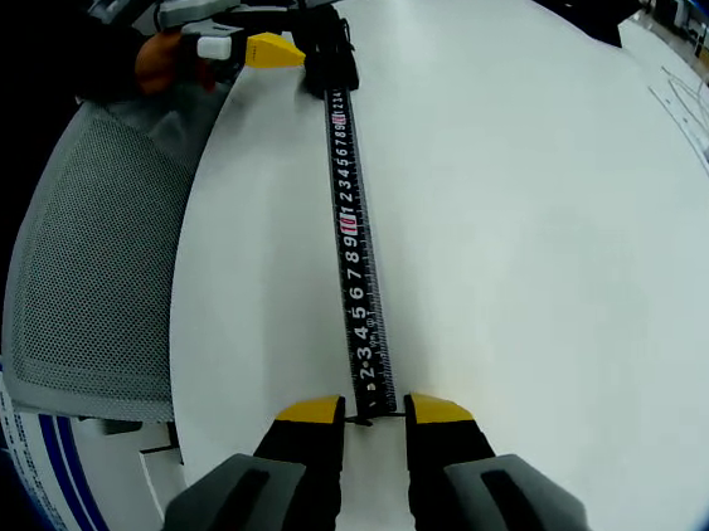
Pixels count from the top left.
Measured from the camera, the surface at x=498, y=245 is 5.2 inches away.
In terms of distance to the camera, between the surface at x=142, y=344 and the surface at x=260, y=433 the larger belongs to the surface at x=142, y=344.
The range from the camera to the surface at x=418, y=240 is 5.8 inches.
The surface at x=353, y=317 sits 5.4 inches from the camera.
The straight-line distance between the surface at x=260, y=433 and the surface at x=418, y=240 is 6.2 inches.
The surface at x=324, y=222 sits 6.7 inches from the camera.
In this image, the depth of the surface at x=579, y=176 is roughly 4.9 inches.
